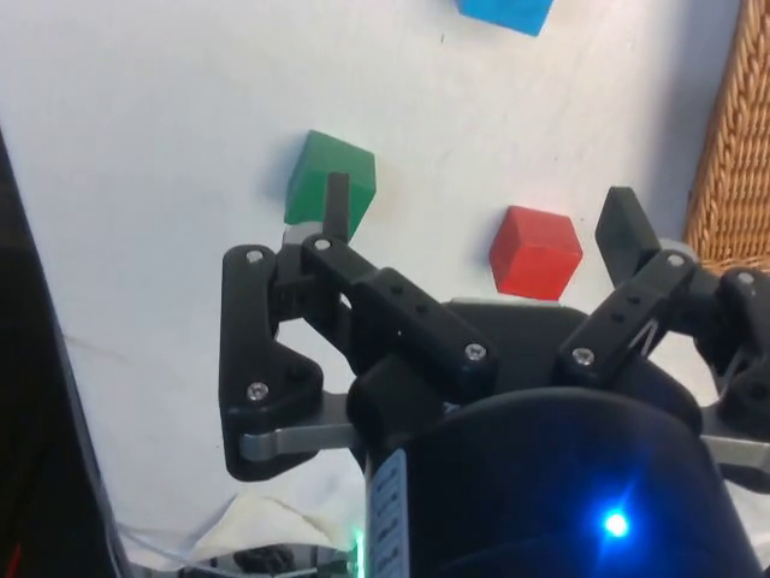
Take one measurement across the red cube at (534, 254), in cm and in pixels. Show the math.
Physical size ≈ 7.0 cm
Edges: (492, 246), (578, 263)
Size in the image = √((578 − 492)² + (263 − 246)²) = 88 px
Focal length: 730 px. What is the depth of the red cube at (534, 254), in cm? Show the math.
Depth = focal length × physical size ÷ size in the image = 730 × 7.0 ÷ 88 = 58.1 cm
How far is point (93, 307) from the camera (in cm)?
62.0
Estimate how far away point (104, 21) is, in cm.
46.3
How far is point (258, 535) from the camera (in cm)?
83.7
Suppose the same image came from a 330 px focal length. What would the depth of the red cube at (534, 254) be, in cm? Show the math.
Depth = focal length × physical size ÷ size in the image = 330 × 7.0 ÷ 88 = 26.2 cm
